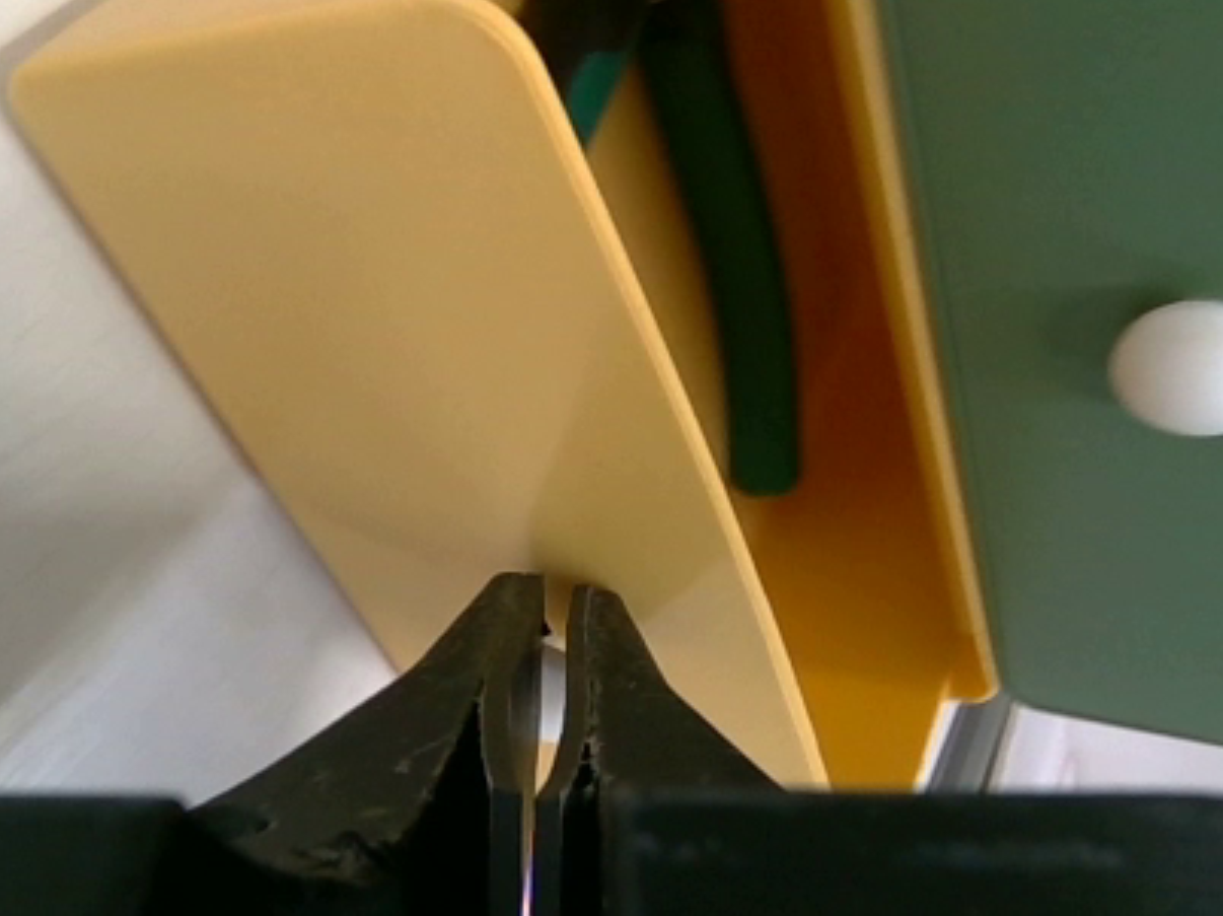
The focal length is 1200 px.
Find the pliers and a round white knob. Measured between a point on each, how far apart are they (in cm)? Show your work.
Pliers: at (713, 196), depth ≈ 23.6 cm
Round white knob: at (1200, 369), depth ≈ 15.6 cm
Offset in the image plane ≈ 7.0 cm
Depth offset = 23.6 − 15.6 = 8.0 cm
Total distance = √(offset in the image plane² + depth offset²) = √(7.0² + 8.0²) = 10.6 cm
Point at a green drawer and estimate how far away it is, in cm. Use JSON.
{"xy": [1145, 101], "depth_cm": 14.2}
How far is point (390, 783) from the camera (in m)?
0.08
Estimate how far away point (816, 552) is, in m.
0.27
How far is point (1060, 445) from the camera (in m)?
0.18
